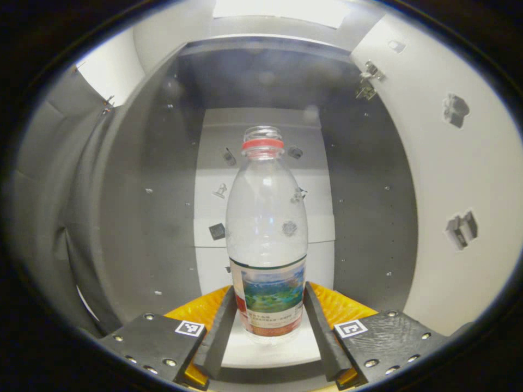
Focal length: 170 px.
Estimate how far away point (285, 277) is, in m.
0.103
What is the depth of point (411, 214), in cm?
18.9
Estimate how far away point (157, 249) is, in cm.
21.3
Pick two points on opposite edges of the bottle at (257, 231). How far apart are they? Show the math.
Real size ≈ 5.7 cm
Edges: (226, 231), (308, 231)
Size in pixels = 308 - 226 = 82 px
